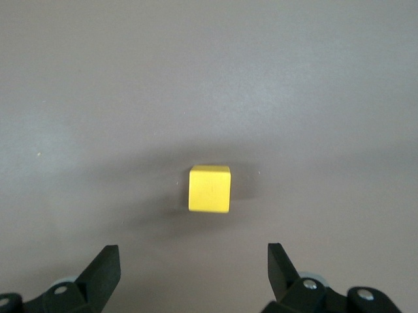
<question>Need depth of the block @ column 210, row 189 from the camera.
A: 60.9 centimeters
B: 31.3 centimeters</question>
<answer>B</answer>
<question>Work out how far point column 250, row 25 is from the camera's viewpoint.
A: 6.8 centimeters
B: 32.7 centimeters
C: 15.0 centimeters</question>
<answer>B</answer>
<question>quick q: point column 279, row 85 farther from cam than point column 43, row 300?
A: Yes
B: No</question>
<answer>A</answer>
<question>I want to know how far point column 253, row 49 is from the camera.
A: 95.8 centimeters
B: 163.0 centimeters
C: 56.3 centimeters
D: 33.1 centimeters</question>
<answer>D</answer>
